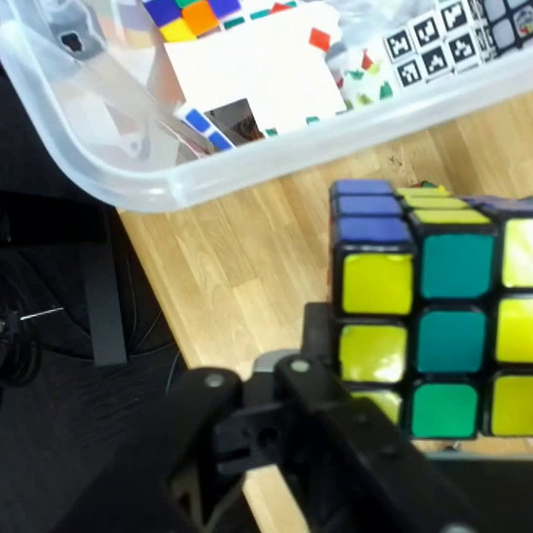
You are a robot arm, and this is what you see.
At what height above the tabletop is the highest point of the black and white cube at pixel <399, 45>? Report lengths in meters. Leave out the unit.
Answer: 0.141
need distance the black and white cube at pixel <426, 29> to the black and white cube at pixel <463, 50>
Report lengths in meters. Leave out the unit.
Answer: 0.027
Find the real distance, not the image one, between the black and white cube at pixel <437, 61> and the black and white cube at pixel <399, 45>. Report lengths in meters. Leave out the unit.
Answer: 0.027
